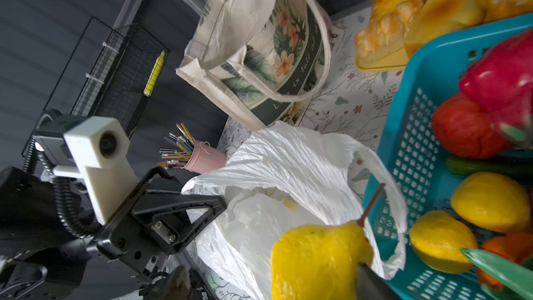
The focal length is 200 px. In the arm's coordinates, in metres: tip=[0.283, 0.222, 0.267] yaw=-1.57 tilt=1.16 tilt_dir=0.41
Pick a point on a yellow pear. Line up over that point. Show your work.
Yellow pear: at (317, 280)
Going straight down, the gripper lands at: (274, 278)
Error right in the picture ≈ 0.019 m
Error up in the picture ≈ -0.001 m
Picture right, in the arm's axes = (cos(yaw), sin(yaw)) = (cos(-1.57), sin(-1.57)) = (0.001, -1.000)
Picture up, in the arm's axes = (-sin(yaw), cos(yaw)) = (1.000, 0.001)
Move = error right × picture right + error up × picture up = 0.019 × (0.001, -1.000) + (-0.001) × (1.000, 0.001) = (-0.001, -0.019) m
Target = tip + move = (0.283, 0.222) + (-0.001, -0.019) = (0.282, 0.203) m
Distance to move = √((-0.001)² + (-0.019)²) = 0.019 m
Lined up to begin with (within 0.02 m)? 0.019 < 0.02, so yes
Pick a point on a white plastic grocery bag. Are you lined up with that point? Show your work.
White plastic grocery bag: at (292, 160)
Going straight down, the gripper lands at: (274, 278)
Error right in the picture ≈ -0.026 m, ignoring height (the point only appears right of the landing spot because of the viewpoint)
Error up in the picture ≈ 0.096 m
Picture right, in the arm's axes = (cos(yaw), sin(yaw)) = (cos(-1.57), sin(-1.57)) = (0.001, -1.000)
Picture up, in the arm's axes = (-sin(yaw), cos(yaw)) = (1.000, 0.001)
Move = error right × picture right + error up × picture up = -0.026 × (0.001, -1.000) + 0.096 × (1.000, 0.001) = (0.096, 0.026) m
Target = tip + move = (0.283, 0.222) + (0.096, 0.026) = (0.379, 0.248) m
Distance to move = √(0.096² + 0.026²) = 0.099 m
Lined up (within 0.02 m)? 0.099 ≥ 0.02, so no
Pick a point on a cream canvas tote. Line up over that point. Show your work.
Cream canvas tote: at (254, 47)
Going straight down, the gripper lands at: (274, 278)
Error right in the picture ≈ -0.063 m
Error up in the picture ≈ 0.279 m
Picture right, in the arm's axes = (cos(yaw), sin(yaw)) = (cos(-1.57), sin(-1.57)) = (0.001, -1.000)
Picture up, in the arm's axes = (-sin(yaw), cos(yaw)) = (1.000, 0.001)
Move = error right × picture right + error up × picture up = -0.063 × (0.001, -1.000) + 0.279 × (1.000, 0.001) = (0.279, 0.063) m
Target = tip + move = (0.283, 0.222) + (0.279, 0.063) = (0.562, 0.285) m
Distance to move = √(0.279² + 0.063²) = 0.286 m
Lined up to begin with (within 0.02 m)? 0.286 ≥ 0.02, so no
